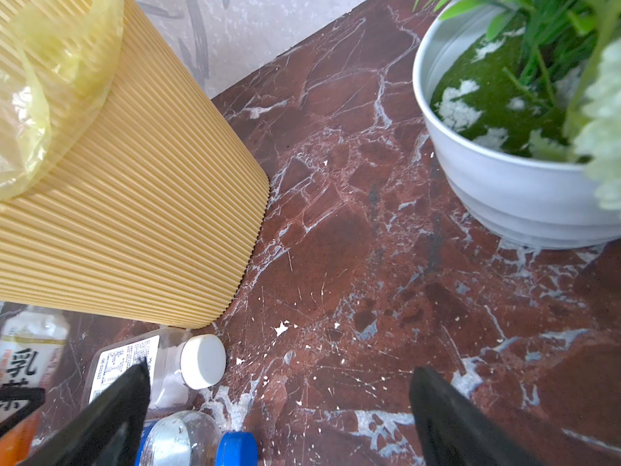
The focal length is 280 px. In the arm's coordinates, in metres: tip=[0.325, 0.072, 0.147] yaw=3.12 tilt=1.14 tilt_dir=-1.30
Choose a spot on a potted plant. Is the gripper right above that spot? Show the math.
Potted plant: at (547, 92)
Spot straight below the gripper: (379, 396)
Error right in the image ≈ 0.126 m
Error up in the image ≈ 0.110 m
Image right, in the arm's axes = (cos(yaw), sin(yaw)) = (cos(3.12), sin(3.12)) = (-1.000, 0.022)
Image up, in the arm's axes = (-sin(yaw), cos(yaw)) = (-0.022, -1.000)
Move = error right × image right + error up × image up = 0.126 × (-1.000, 0.022) + 0.110 × (-0.022, -1.000) = (-0.128, -0.107) m
Target = tip + move = (0.325, 0.072) + (-0.128, -0.107) = (0.197, -0.035) m
Length of the move = √((-0.128)² + (-0.107)²) = 0.167 m
Lined up (within 0.02 m)? 0.167 ≥ 0.02, so no
